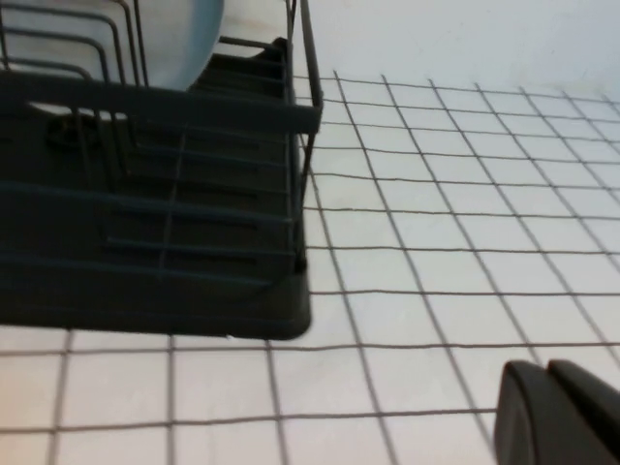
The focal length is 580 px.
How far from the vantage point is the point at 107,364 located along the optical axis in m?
0.298

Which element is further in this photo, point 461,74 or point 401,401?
point 461,74

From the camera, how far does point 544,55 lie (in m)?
0.610

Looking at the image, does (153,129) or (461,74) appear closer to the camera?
(153,129)

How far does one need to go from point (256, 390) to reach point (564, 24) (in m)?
0.500

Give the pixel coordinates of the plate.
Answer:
(178, 40)

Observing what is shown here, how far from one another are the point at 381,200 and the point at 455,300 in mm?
104

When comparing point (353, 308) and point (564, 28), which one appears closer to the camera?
point (353, 308)

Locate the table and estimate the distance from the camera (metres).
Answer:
(464, 194), 0.464 metres

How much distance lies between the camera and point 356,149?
0.486 metres

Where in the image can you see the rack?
(156, 241)

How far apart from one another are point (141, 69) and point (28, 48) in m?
0.077

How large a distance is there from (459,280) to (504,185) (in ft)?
0.441

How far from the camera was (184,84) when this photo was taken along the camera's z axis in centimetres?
43.9

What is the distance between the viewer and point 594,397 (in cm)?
9.5

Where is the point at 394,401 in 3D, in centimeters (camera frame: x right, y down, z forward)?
(4.9, 8.6, 31.1)

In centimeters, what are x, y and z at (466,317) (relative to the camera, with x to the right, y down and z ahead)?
(10.2, 4.9, 36.4)

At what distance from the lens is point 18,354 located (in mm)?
295

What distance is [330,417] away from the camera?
0.977ft

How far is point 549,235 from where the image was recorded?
1.451ft
